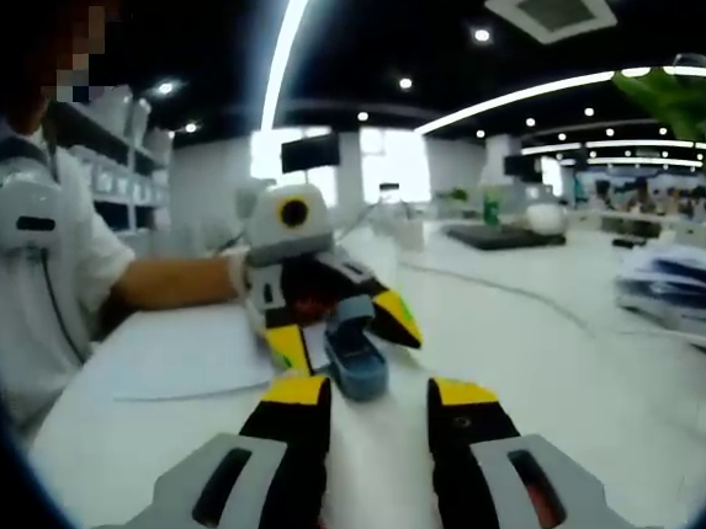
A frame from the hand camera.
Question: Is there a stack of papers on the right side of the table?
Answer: Yes, there's a pile of papers at the right edge of the table.

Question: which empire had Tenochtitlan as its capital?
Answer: The Aztec Empire

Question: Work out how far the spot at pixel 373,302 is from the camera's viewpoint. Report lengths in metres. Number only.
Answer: 0.18

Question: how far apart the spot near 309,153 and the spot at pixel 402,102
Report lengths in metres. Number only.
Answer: 2.84

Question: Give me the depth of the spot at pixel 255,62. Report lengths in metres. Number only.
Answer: 2.32

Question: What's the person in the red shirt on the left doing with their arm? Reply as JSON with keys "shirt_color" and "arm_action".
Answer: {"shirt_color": "white, not red", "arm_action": "reaching out over the table with a gripper device at the hand"}

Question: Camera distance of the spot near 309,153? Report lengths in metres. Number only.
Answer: 2.21

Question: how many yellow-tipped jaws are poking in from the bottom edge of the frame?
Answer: Two

